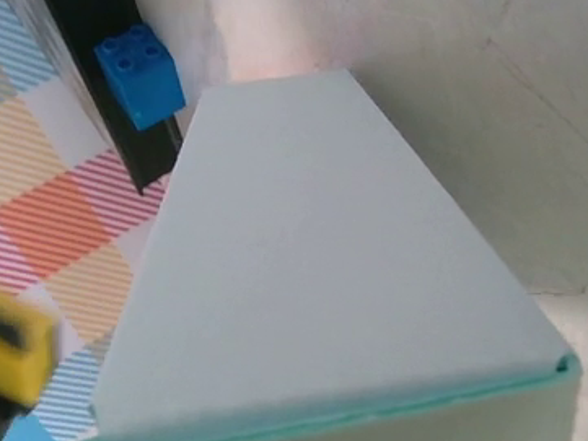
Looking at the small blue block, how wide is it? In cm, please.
About 3.8 centimeters across.

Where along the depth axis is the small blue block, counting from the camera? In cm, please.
About 33.7 centimeters.

